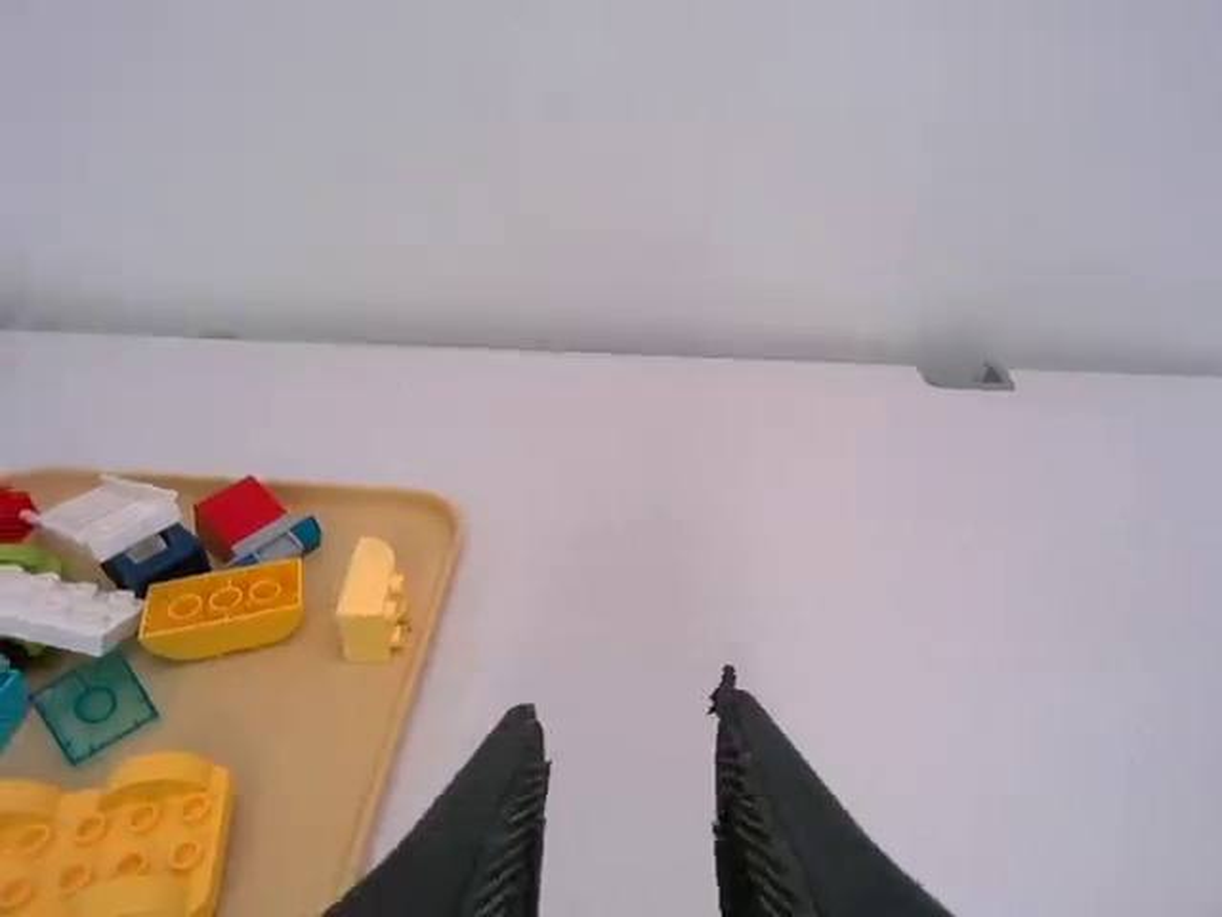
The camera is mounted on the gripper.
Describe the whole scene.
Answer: A tan tray holding colourful toy building blocks sits on the left side of a plain white surface. Two dark gripper fingers reach in from the bottom edge, and a pale wall or panel fills the background.
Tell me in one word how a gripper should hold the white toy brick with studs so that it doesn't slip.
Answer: Firmly
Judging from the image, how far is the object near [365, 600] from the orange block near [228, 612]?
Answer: Roughly 6.4 cm.
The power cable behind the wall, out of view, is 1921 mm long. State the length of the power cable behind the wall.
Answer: The power cable is 1921 mm long.
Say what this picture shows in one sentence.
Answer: A dark two-fingered gripper hovers over a white surface beside a tray of assorted toy bricks.
